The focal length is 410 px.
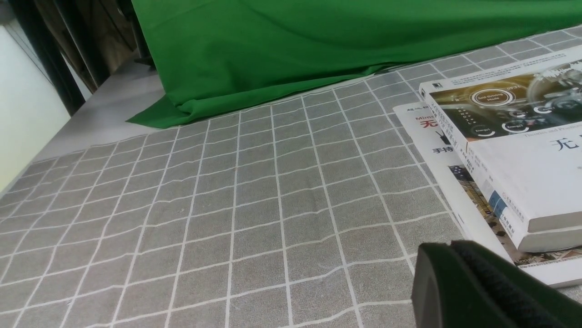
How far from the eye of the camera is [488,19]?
603mm

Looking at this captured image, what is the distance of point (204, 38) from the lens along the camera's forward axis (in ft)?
2.10

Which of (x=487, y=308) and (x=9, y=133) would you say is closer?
(x=487, y=308)

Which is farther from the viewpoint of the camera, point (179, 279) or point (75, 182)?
point (75, 182)

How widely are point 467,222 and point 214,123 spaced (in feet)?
1.32

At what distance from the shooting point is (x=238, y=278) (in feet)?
1.13

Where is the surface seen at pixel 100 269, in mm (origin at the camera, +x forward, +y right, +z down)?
(399, -186, 96)

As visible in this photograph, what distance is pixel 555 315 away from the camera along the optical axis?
3.12 inches

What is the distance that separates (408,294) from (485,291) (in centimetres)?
21.0

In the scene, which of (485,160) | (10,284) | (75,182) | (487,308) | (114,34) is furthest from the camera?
(114,34)

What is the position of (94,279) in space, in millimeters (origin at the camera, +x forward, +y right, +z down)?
(389, -187, 104)

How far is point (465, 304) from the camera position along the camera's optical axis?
0.09 meters

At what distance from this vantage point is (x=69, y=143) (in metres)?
0.69

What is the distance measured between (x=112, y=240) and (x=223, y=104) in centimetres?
28.9

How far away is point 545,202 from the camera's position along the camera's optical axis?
282mm

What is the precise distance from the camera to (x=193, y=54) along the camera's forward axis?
0.65m

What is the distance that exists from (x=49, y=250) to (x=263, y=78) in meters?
0.39

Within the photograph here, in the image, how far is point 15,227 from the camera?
0.51m

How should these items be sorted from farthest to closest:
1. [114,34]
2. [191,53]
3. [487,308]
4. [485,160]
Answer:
[114,34], [191,53], [485,160], [487,308]

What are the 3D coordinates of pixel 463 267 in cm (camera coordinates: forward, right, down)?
(10.1, 4.2, 2.4)

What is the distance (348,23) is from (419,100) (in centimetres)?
17.9

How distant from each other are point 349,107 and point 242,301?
320mm

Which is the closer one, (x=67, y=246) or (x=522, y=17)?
(x=67, y=246)
